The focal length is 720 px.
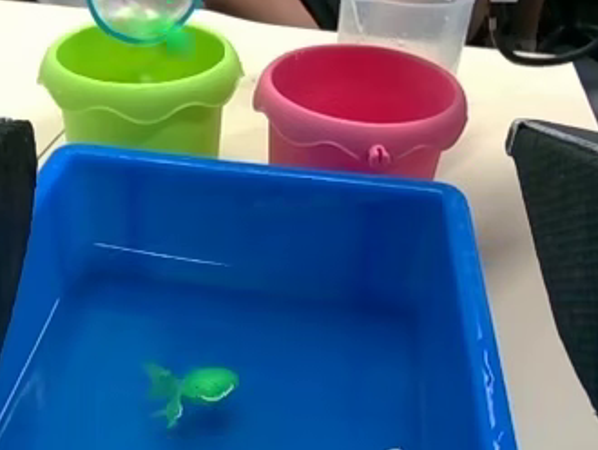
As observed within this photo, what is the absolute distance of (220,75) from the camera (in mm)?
380

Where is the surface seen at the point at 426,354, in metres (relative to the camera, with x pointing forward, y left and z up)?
(0.307, -0.052, -0.053)

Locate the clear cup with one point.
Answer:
(408, 13)

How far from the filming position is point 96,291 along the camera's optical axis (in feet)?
1.129

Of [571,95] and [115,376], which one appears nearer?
[115,376]

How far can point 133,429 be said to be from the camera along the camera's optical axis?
28.3cm

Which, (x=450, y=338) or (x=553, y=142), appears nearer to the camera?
(x=553, y=142)

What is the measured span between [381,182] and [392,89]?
0.306 feet

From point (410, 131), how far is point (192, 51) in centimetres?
14.7

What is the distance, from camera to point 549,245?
0.306ft

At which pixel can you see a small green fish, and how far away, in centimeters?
(171, 31), 41.1 centimeters

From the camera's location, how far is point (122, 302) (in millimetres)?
341

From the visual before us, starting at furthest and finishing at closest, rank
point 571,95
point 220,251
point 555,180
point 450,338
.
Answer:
1. point 571,95
2. point 220,251
3. point 450,338
4. point 555,180

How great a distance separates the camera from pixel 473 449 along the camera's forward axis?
0.741 ft

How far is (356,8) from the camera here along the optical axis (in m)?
0.407

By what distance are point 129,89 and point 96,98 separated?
1.8 centimetres

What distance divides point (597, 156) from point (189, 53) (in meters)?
0.365

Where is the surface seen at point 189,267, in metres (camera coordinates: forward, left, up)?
(0.350, 0.054, -0.021)

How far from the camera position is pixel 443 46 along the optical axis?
1.362 ft
